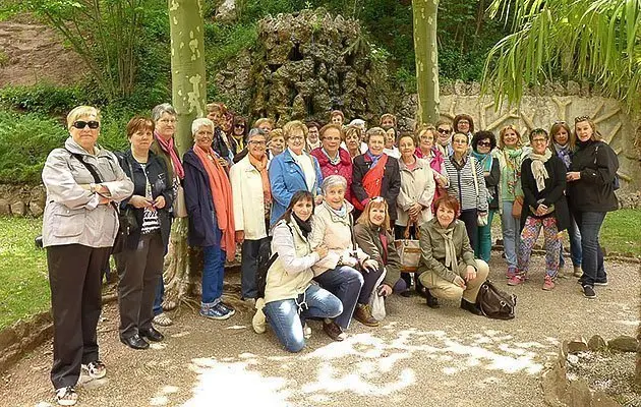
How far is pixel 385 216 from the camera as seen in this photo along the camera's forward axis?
5.22 meters

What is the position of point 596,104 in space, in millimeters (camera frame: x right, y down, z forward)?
(6036, -2168, 12688)

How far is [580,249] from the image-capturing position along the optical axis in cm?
669

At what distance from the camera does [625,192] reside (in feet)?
41.8

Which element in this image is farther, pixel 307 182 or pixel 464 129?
pixel 464 129

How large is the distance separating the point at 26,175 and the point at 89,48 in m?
5.02

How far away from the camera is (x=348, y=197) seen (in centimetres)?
590

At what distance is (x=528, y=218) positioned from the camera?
6.19m

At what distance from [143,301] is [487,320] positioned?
116 inches

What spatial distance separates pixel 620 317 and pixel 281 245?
319cm

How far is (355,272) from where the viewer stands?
15.8ft

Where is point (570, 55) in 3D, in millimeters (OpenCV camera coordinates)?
(1556, -922, 3617)

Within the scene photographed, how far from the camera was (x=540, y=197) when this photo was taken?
6016 mm

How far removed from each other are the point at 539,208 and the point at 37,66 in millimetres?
13230

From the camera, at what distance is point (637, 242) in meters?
8.45

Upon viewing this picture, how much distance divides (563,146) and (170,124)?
4106 mm

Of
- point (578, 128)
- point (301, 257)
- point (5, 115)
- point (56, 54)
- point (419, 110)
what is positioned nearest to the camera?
point (301, 257)

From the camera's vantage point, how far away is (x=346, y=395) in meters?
3.68

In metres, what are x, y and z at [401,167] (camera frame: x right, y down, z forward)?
(0.83, -0.37, 5.97)

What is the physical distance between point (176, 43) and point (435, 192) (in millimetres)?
3051

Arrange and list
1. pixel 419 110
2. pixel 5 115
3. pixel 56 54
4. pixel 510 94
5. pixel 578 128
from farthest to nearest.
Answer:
pixel 56 54, pixel 5 115, pixel 419 110, pixel 578 128, pixel 510 94

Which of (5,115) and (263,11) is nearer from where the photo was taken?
(5,115)

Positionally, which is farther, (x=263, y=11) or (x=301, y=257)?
(x=263, y=11)
